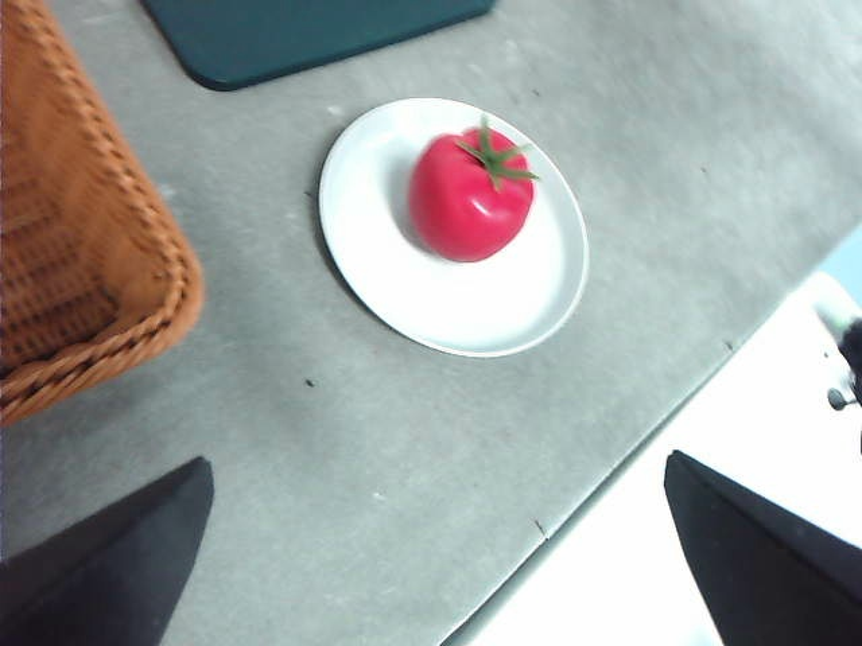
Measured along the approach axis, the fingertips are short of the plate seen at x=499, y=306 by 27.8 centimeters.
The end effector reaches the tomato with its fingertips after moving 1.7 centimeters right, 2.4 centimeters up and 25.2 centimeters forward.
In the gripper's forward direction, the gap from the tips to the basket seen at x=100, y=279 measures 19.5 centimeters.
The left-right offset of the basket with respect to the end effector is 17.4 centimeters left.
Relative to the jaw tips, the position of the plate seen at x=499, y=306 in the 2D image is higher.
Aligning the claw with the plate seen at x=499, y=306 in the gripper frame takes 3.7 centimeters right and 6.0 centimeters down.
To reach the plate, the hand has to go right.
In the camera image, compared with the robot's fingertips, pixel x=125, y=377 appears higher.
